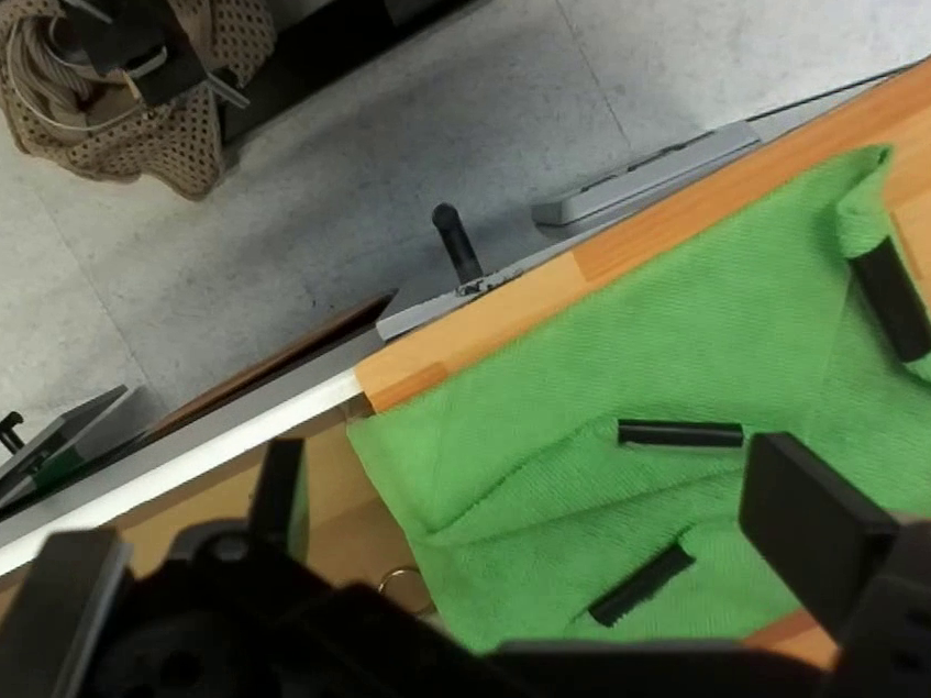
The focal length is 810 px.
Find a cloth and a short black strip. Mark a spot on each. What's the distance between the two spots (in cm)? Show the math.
Cloth: pixel (728, 335), depth ≈ 32.1 cm
Short black strip: pixel (878, 267), depth ≈ 28.7 cm
Offset across the image ≈ 4.6 cm
Depth offset = 32.1 − 28.7 = 3.4 cm
Distance = √(offset across the image² + depth offset²) = √(4.6² + 3.4²) = 5.7 cm
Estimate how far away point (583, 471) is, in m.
0.340
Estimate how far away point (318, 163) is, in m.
0.910
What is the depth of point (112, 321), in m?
0.978
